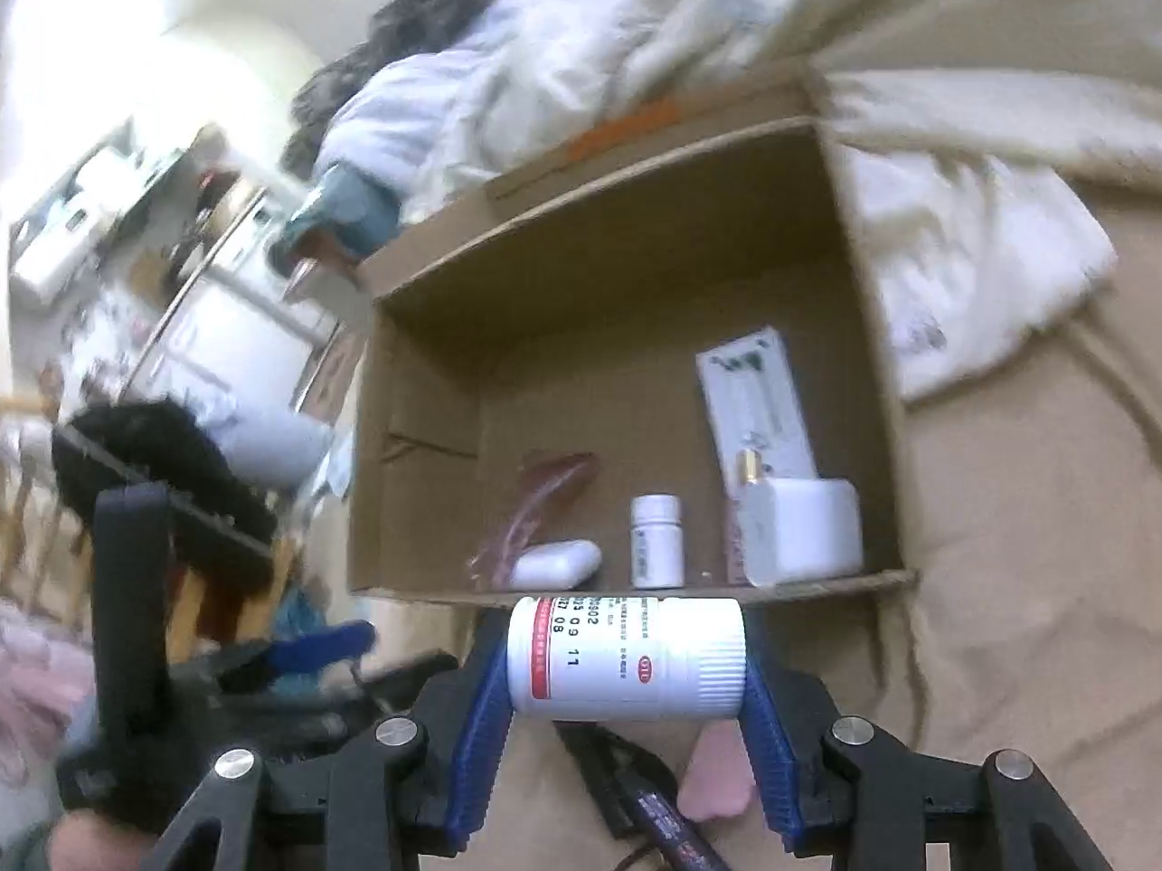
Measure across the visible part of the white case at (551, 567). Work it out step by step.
True size ≈ 5.0 cm
Edges: (511, 572), (601, 562)
Size in pixels = sqrt((601 - 511)^2 + (572 - 562)^2) = 91 px
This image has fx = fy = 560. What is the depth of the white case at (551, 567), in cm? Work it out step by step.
Depth = focal length * true size / size in pixels = 560 * 5.0 / 91 = 30.8 cm
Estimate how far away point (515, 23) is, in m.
0.445
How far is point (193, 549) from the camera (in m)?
1.130
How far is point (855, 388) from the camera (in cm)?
25.7
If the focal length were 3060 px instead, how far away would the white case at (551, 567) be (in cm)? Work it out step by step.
Depth = focal length * true size / size in pixels = 3060 * 5.0 / 91 = 168.1 cm
